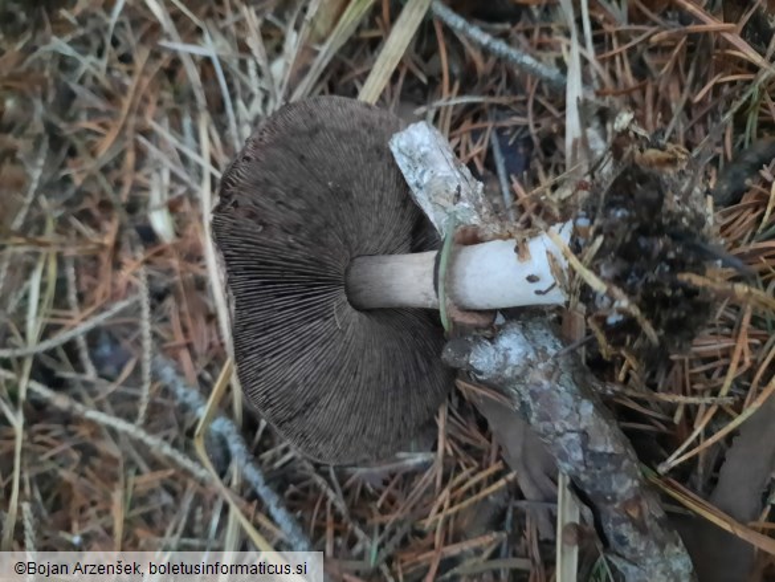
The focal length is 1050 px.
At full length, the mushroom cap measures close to 8.0cm.
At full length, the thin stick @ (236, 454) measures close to 5.8cm.
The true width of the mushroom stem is 1.3cm.
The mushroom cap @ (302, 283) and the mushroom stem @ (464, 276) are 3.6cm apart.
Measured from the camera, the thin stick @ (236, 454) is 24.7cm away.
